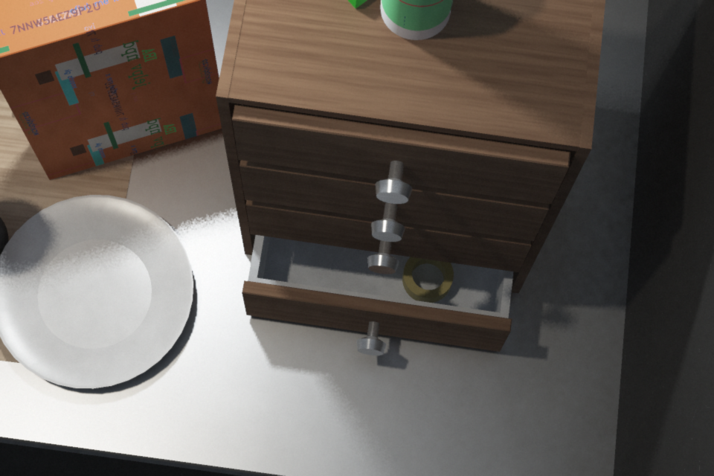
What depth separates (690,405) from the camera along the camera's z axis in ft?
3.319

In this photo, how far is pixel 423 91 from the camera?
0.978 metres

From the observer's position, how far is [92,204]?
4.350ft

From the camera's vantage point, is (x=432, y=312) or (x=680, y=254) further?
(x=432, y=312)

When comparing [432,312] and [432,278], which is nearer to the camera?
[432,312]

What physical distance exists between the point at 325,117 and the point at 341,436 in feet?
1.291

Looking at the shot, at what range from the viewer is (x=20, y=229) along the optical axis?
131.4 cm

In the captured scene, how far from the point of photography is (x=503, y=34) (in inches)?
39.14

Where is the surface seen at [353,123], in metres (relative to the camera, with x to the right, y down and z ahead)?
(-0.002, -0.083, 0.981)

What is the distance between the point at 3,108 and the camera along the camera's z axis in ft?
4.504

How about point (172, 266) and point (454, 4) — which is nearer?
point (454, 4)

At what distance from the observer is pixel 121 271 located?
1318 mm

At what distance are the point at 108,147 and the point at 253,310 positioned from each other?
218mm

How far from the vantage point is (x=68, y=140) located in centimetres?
127.9

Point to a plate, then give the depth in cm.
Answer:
(93, 291), 131.1 cm

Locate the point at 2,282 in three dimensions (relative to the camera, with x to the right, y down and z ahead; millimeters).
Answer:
(-340, 43, 1299)

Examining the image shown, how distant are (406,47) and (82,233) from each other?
474 millimetres

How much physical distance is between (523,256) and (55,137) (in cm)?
44.8
